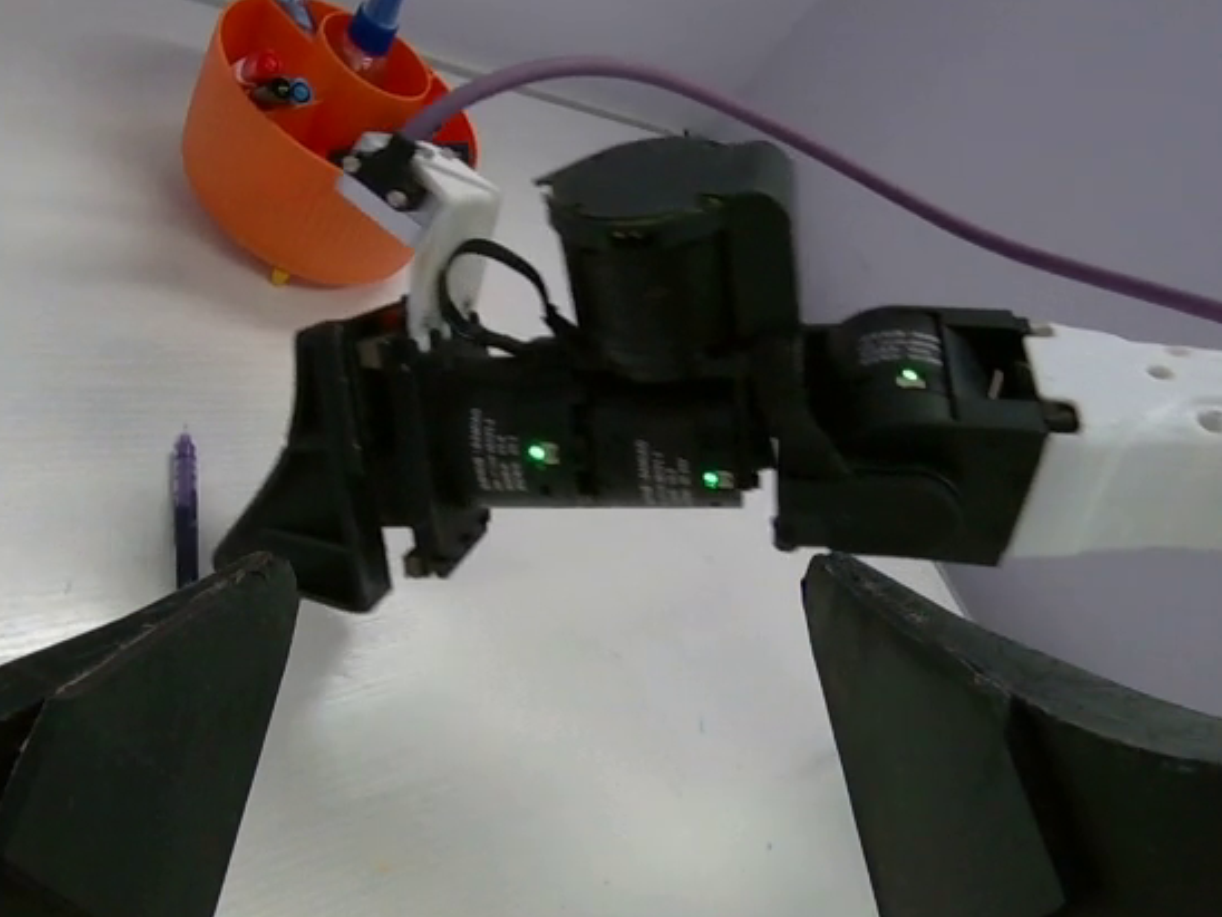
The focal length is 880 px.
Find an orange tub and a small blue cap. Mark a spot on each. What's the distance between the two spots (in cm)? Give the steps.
Orange tub: at (259, 172), depth ≈ 42.7 cm
Small blue cap: at (375, 21), depth ≈ 43.3 cm
Gap in the image plane ≈ 9.6 cm
Depth gap = 43.3 − 42.7 = 0.6 cm
Total distance = √(gap in the image plane² + depth gap²) = √(9.6² + 0.6²) = 9.6 cm
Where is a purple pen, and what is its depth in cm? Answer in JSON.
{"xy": [186, 460], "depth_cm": 39.4}
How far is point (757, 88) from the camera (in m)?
0.929
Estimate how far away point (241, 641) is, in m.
0.128
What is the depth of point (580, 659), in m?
0.476
